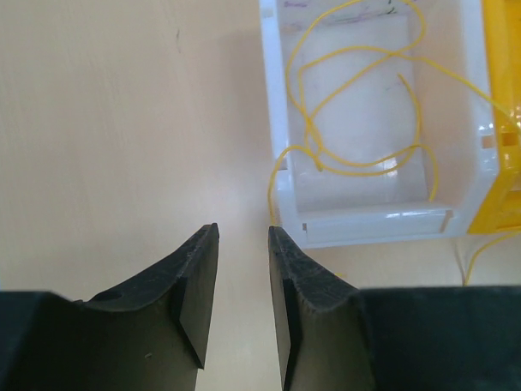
**Question:** If the photo were flipped vertically, which side would the yellow bin at (503, 211) be on, left or right?
**Answer:** right

**Question:** Suppose the photo fades out column by column, beginning on the left. Is the yellow bin at (503, 211) gone before the middle of the picture?
**Answer:** no

